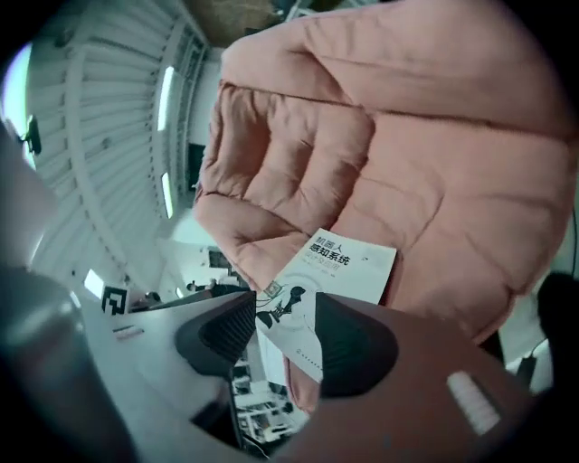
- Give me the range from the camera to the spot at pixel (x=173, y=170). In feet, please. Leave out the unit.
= 10.7
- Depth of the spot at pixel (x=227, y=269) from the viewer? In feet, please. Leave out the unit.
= 13.0
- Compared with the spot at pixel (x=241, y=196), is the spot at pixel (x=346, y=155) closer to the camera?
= Yes
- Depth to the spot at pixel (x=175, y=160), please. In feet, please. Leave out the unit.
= 10.5
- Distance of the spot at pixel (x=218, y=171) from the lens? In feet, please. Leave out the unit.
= 1.2
